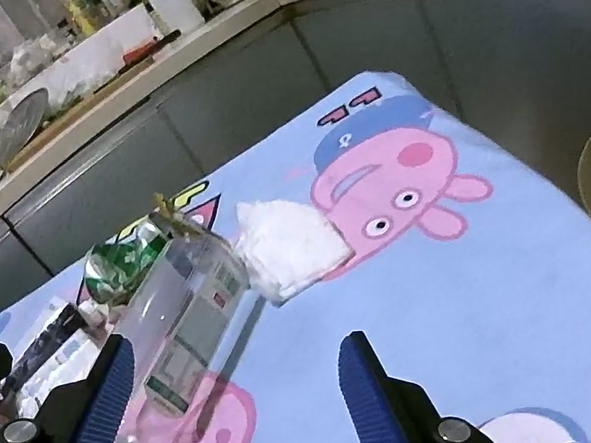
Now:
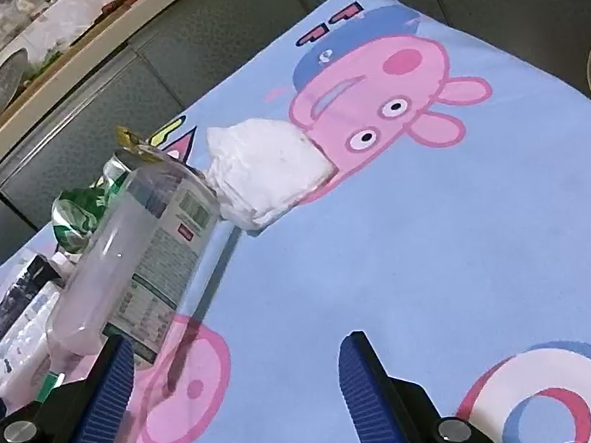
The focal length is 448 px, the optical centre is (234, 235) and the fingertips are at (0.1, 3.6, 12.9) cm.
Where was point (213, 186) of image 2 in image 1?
[242, 258]
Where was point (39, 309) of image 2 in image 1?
[71, 354]
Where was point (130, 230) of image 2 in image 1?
[168, 294]
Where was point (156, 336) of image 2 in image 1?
[189, 389]
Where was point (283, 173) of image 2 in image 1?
[306, 252]
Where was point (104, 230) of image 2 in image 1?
[143, 291]
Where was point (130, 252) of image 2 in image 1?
[170, 314]
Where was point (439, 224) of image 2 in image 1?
[440, 307]
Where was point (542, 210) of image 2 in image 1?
[527, 300]
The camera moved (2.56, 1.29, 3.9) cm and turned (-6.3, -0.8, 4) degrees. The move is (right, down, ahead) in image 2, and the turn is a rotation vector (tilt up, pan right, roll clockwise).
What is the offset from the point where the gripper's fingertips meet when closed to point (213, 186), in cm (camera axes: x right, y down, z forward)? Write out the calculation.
In image 1: (242, 258)
Lens distortion: small
Corrected for the turn = (242, 258) rotated by (6.3, 0.8, -4) degrees = (248, 208)
Parallax in x = 248 - 213 = 35 px
Pixels from centre = 248 - 234 = 14 px
Depth = (focal length · move right - pixels from centre · move ahead) / parallax = (448 · 2.56 - 14 · 3.9) / 35 = (1146.88 - 54.6) / 35 = 1092.28 / 35 = 31.2 cm
Right of the camera = (x - centre x) · depth / focal length = (213 - 234) · 31.2 / 448 = -1.5 cm
Down from the camera = (y - centre y) · depth / focal length = (186 - 235) · 31.2 / 448 = -3.4 cm
Offset = (right, down, depth) - fingertips = (-1.5, -3.4, 31.2) - (0.1, 3.6, 12.9) = (-1.6, -7.0, 18.3) cm
Between the fingers? no
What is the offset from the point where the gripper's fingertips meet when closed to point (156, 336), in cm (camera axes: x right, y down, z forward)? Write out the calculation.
In image 1: (189, 389)
Lens distortion: small
Corrected for the turn = (189, 389) rotated by (6.3, 0.8, -4) degrees = (205, 338)
Parallax in x = 205 - 156 = 49 px
Pixels from centre = 205 - 234 = -29 px
Depth = (focal length · move right - pixels from centre · move ahead) / parallax = (448 · 2.56 - (-29) · 3.9) / 49 = (1146.88 - (-113.1)) / 49 = 1259.98 / 49 = 25.7 cm
Right of the camera ≈ -4.6 cm
Down from the camera ≈ 6.0 cm
Offset = (right, down, depth) - fingertips = (-4.6, 6.0, 25.7) - (0.1, 3.6, 12.9) = (-4.7, 2.4, 12.8) cm
Between the fingers? no
